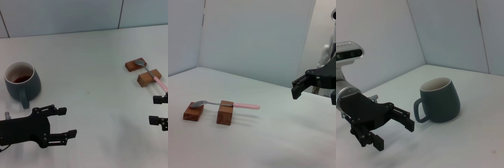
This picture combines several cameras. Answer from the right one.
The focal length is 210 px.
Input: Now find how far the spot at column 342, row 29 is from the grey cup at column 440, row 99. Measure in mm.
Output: around 542 mm
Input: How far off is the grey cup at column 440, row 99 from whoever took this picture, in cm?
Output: around 48.2 cm
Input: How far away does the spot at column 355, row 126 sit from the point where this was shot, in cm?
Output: around 37.0 cm
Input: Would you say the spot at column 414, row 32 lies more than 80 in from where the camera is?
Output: nope
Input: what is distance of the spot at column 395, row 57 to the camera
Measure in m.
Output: around 0.950 m
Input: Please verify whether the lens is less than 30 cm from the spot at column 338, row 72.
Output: nope
